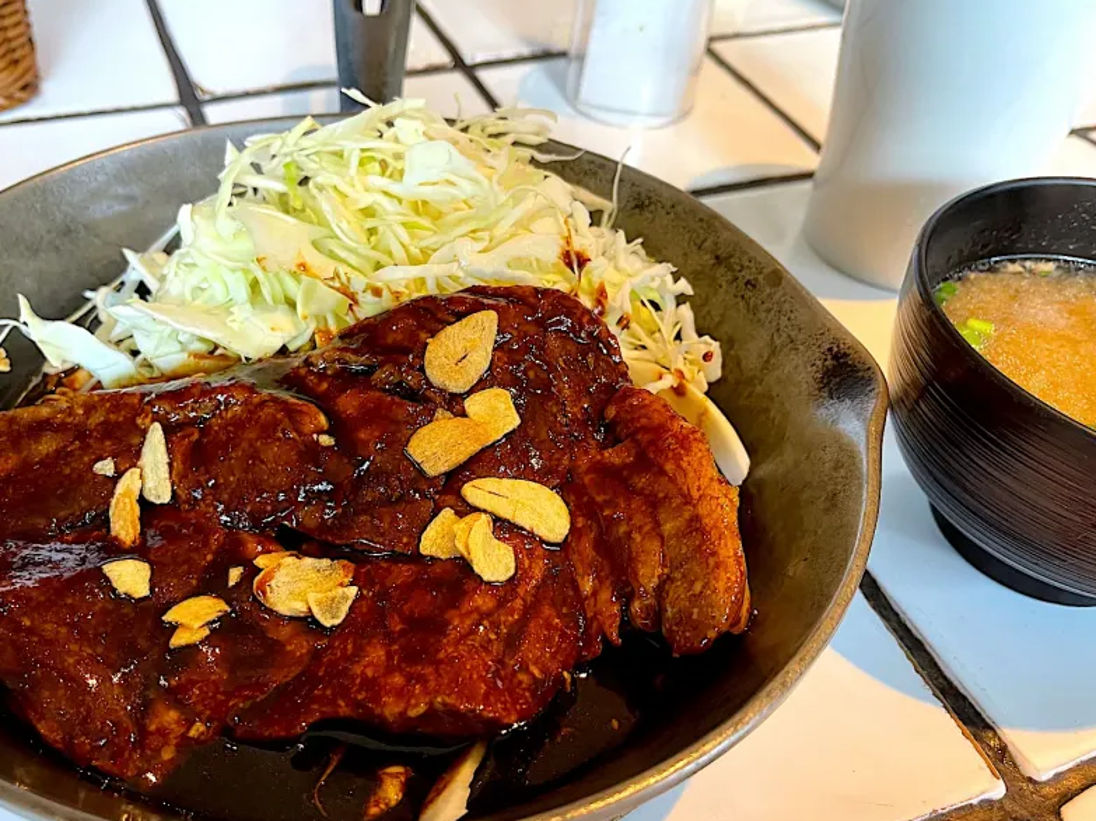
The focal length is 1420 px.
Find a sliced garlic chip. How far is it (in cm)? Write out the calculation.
Location: (521, 505)
Edges: (465, 484), (570, 525)
Span in the image = sqrt((570 - 465)^2 + (525 - 484)^2) = 113 px
Real span: about 2.4 cm
Distance from the camera = focal length * real span / span in the image = 1420 * 2.4 / 113 = 30.2 cm
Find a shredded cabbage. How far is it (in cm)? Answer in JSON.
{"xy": [374, 249], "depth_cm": 38.2}
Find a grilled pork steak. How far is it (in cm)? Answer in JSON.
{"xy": [342, 512], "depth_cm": 31.0}
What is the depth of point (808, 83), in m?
0.562
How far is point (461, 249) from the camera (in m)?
0.365
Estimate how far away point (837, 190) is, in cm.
44.4
